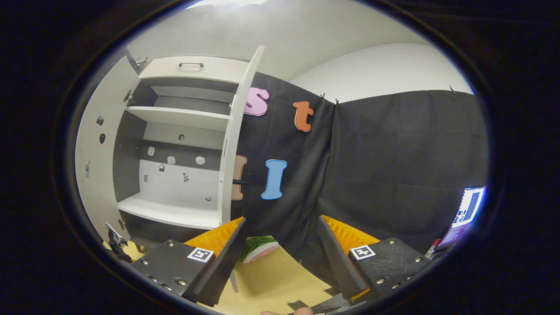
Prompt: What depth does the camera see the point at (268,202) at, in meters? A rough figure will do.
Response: 0.97 meters

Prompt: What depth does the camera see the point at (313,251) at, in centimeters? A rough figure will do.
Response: 104 centimeters

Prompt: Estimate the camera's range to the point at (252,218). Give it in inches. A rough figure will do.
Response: 36 inches

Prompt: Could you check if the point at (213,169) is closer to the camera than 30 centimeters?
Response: No

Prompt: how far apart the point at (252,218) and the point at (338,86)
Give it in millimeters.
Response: 1742 millimeters

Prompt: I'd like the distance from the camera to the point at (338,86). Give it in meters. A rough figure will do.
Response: 1.33 meters

